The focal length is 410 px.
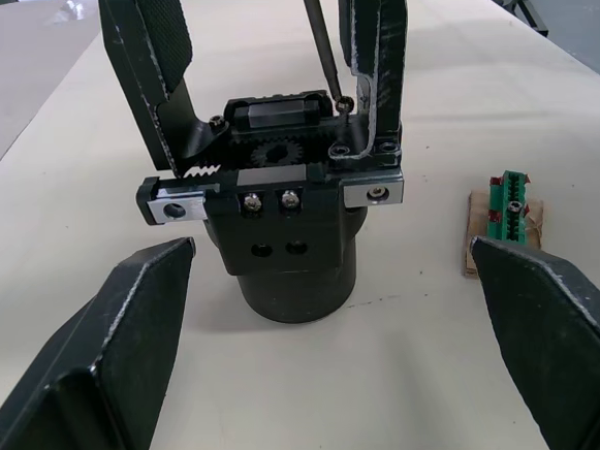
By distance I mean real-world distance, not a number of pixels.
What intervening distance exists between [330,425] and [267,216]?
0.219 feet

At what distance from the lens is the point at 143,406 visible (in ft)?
0.224

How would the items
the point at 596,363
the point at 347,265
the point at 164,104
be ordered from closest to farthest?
the point at 596,363
the point at 164,104
the point at 347,265

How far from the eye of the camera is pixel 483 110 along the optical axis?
0.237m

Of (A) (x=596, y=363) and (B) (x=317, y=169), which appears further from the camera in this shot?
(B) (x=317, y=169)

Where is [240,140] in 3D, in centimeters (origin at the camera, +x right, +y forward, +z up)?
(-1.8, 12.3, 2.6)

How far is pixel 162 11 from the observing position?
0.090m

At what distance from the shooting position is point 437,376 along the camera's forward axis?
12.6 cm

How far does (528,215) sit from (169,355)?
0.504 feet

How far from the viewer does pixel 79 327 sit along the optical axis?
2.46 inches

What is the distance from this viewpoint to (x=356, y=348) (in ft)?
0.453

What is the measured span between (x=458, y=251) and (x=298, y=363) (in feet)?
0.264

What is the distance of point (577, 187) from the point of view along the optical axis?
0.183 meters

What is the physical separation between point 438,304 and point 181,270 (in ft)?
0.318

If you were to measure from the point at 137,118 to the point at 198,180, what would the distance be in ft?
0.071

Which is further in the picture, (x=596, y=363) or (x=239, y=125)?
(x=239, y=125)

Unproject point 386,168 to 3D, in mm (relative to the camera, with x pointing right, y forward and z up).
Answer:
(22, 103, 14)

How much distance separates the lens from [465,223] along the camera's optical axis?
0.176 meters

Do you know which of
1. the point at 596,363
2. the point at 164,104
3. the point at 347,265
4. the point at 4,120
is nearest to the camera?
the point at 596,363

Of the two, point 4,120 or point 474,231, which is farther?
point 4,120

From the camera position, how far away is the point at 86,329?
62mm

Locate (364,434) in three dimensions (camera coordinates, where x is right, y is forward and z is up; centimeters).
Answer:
(1.9, 11.7, -6.2)

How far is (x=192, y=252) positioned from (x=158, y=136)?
0.031m
